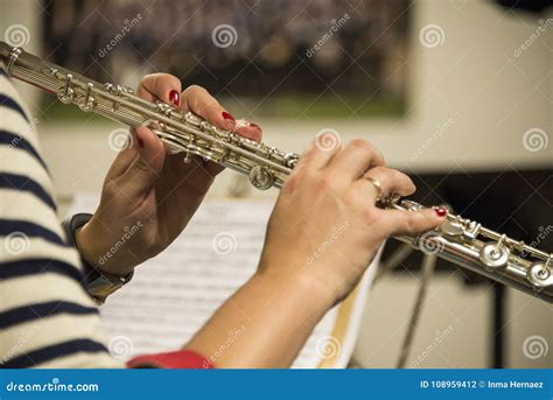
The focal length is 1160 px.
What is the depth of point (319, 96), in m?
2.143
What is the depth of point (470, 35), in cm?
211.2
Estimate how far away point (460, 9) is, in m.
2.104
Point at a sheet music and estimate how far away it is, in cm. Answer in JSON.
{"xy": [198, 282], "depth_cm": 161.4}
